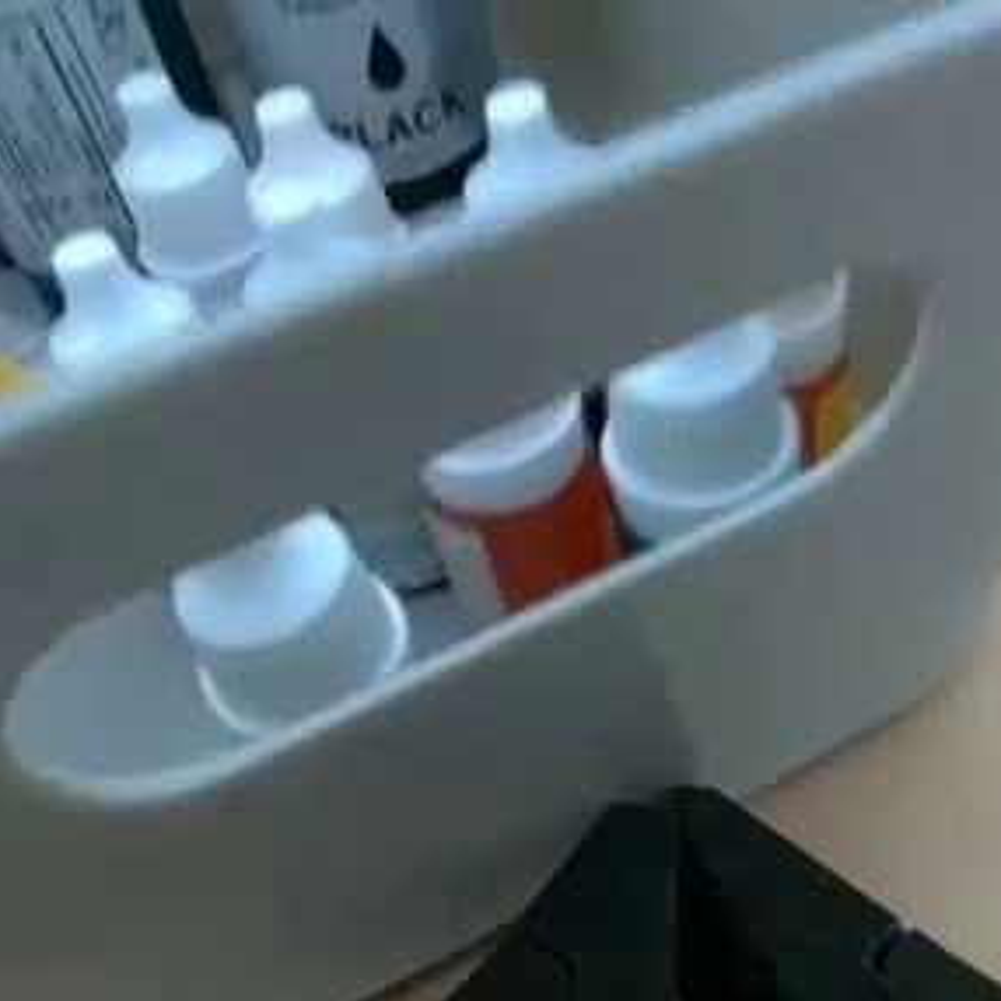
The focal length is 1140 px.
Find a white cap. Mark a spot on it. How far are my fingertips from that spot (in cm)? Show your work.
Where the fingertips would meet: pixel (668, 830), depth ≈ 10.9 cm
White cap: pixel (698, 442), depth ≈ 10.1 cm
Ahead = object depth − fingertip depth = 10.1 − 10.9 = -0.8 cm
Right of the fingertips ≈ 0.2 cm
Down from the fingertips ≈ -3.6 cm
Total distance = √(ahead² + right² + down²) = √((-0.8)² + 0.2² + (-3.6)²) = 3.7 cm
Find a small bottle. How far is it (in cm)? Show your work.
Location: (519, 488)
Opposite edges: (440, 546), (602, 481)
Span in the image = √((602 − 440)² + (546 − 481)²) = 175 px
Actual span ≈ 1.7 cm
Distance from the camera = focal length × actual span ÷ span in the image = 1140 × 1.7 ÷ 175 = 11.1 cm
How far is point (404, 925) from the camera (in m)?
0.11
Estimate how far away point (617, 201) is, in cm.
5.8
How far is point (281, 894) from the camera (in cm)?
9.4
